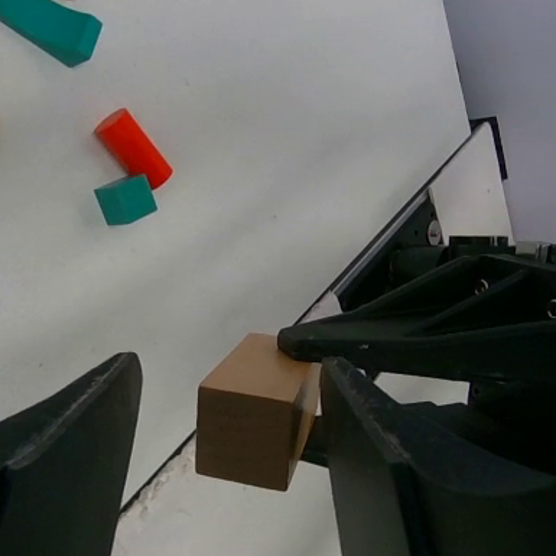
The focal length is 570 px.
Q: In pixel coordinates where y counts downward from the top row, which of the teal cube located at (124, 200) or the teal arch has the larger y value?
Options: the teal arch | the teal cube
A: the teal cube
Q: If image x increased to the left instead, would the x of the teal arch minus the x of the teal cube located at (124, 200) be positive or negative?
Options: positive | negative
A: positive
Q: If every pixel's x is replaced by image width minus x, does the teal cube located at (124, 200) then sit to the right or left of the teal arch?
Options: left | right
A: left
